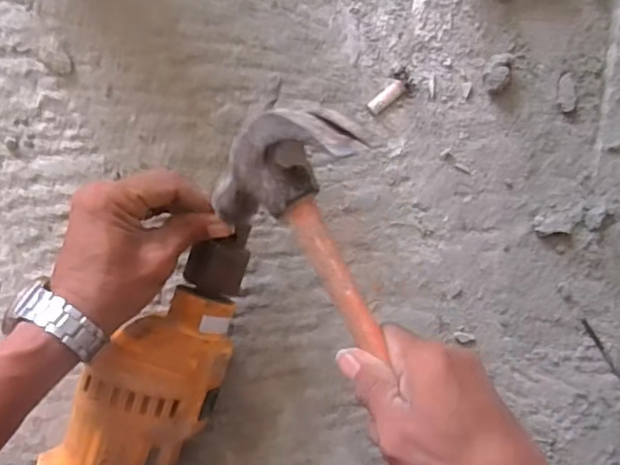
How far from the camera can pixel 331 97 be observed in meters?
0.467

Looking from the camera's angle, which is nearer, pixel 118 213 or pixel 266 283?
pixel 118 213

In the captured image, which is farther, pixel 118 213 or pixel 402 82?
pixel 402 82

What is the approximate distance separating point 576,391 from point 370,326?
0.266 metres

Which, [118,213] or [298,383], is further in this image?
[298,383]

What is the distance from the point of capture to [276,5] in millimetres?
470

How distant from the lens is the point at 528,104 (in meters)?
0.466

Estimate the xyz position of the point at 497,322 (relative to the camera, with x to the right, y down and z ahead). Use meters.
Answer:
(0.153, 0.074, 0.462)

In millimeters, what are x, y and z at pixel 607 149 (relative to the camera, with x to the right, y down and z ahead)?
(240, -66, 465)

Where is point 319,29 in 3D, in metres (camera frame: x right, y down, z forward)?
(0.009, -0.154, 0.469)

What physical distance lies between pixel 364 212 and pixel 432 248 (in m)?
0.062

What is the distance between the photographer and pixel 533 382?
462mm

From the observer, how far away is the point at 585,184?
1.526ft

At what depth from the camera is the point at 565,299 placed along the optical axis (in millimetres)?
462

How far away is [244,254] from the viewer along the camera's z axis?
0.419m

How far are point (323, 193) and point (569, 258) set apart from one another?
0.205m

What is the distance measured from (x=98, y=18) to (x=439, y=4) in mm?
257

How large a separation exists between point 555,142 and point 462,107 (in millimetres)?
80

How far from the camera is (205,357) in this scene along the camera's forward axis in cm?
39.7

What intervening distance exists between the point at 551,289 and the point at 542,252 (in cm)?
3.1

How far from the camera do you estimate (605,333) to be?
46.2cm
